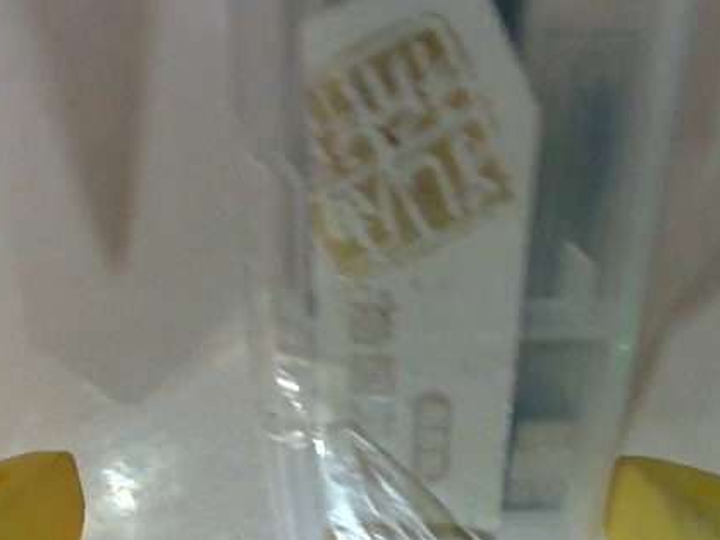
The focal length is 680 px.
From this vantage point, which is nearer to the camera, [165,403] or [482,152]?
[482,152]

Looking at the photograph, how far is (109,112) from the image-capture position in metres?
0.081

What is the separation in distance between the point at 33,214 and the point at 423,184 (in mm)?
54

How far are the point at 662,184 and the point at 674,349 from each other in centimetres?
2.5

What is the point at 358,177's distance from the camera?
66 millimetres

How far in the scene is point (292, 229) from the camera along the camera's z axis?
74mm

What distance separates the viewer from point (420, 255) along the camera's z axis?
69 millimetres

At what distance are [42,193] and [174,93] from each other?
0.075 feet

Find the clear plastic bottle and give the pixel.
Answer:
[418,263]

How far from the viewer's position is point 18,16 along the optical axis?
7.7 centimetres

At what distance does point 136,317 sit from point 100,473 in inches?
1.17

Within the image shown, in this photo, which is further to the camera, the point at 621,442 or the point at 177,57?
the point at 621,442

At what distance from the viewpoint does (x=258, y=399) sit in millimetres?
97

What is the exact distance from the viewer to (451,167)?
65mm

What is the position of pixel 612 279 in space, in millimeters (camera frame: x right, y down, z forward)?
(30, 1, 81)

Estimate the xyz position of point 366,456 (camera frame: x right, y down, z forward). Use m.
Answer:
(0.001, 0.022, 0.081)

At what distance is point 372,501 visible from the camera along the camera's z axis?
8.4 cm
